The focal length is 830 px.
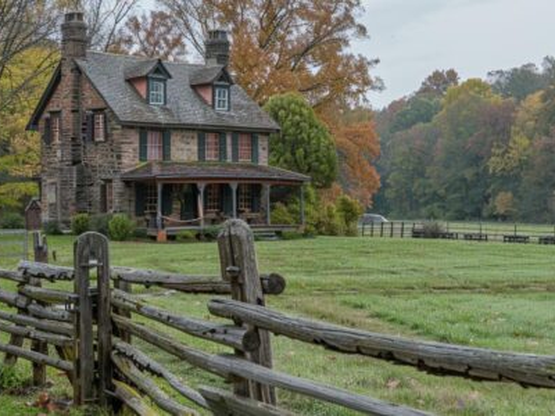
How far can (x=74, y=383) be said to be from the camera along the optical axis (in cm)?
744

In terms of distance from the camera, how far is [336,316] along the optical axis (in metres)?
13.9

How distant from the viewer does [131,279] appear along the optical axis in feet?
23.9

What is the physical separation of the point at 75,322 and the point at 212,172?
1153 inches

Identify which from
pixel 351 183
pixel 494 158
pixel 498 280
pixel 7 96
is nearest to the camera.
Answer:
pixel 498 280

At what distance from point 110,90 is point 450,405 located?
32.0 m

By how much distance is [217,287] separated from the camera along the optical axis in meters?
5.70

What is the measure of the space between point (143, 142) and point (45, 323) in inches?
1154

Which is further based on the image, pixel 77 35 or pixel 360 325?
pixel 77 35

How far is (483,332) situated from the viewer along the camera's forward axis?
11.8 meters

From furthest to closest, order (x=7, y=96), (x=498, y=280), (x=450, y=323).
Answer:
1. (x=7, y=96)
2. (x=498, y=280)
3. (x=450, y=323)

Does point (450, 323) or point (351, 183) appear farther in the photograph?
point (351, 183)

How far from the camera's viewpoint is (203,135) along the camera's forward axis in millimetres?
38547

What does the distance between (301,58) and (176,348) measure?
44.5 meters

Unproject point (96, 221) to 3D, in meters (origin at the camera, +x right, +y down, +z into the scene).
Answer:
(-7.52, 0.55, 35.55)

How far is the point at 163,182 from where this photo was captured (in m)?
35.6

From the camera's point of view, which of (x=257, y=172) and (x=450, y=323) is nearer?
(x=450, y=323)

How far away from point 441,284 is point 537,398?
11.4 metres

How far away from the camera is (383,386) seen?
8.25 m

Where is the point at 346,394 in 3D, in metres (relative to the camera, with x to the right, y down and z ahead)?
(0.35, 0.94, 4.17)

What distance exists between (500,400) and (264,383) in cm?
365

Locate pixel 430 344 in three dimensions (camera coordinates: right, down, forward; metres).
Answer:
(0.69, 0.62, 3.72)

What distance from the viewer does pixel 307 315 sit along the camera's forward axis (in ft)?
47.0
